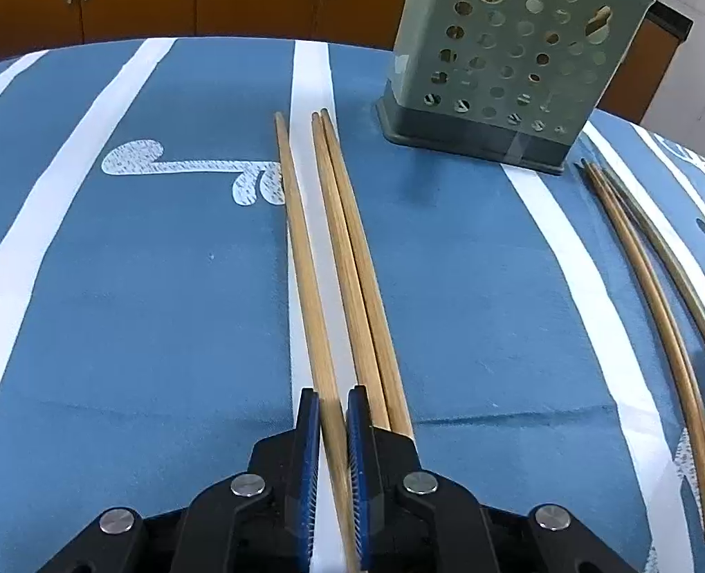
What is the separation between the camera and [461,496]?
72mm

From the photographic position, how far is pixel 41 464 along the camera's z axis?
0.096m

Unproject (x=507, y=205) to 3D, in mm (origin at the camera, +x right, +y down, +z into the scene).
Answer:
(86, -44, 223)

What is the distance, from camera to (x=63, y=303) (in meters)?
0.133

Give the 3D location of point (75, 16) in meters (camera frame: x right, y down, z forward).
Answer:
(-0.840, -0.845, 0.914)

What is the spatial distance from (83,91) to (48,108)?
0.029 m

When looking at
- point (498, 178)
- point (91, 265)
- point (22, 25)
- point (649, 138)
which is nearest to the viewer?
point (91, 265)

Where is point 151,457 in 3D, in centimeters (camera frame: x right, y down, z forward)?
(-5.9, 5.0, 10.9)

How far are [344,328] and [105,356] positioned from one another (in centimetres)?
8.5

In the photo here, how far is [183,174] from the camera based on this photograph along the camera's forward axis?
19.0 cm

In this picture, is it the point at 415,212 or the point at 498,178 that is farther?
the point at 498,178

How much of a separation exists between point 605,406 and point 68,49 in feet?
1.510

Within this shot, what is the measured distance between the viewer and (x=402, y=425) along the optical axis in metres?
0.127

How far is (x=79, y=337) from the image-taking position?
0.127 m

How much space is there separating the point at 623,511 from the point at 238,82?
318 mm

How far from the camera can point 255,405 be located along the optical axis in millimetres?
127

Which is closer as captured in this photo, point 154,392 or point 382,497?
point 382,497

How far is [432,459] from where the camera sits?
0.413 ft

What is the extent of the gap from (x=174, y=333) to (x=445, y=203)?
143 millimetres

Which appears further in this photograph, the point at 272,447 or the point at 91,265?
the point at 91,265

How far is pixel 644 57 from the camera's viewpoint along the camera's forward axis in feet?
4.269

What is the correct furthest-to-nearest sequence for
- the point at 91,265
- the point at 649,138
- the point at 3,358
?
the point at 649,138 > the point at 91,265 > the point at 3,358

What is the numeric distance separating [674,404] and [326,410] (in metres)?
0.168
